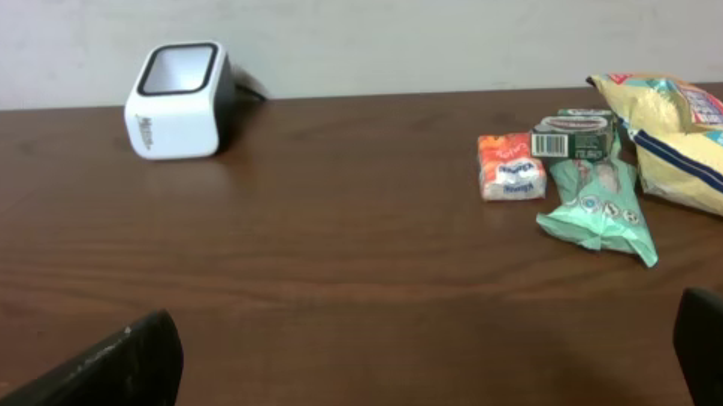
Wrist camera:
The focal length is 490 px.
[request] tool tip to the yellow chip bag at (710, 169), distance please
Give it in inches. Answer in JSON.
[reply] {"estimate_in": 13.1}
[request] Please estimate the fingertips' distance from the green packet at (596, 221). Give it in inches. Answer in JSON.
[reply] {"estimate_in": 10.8}
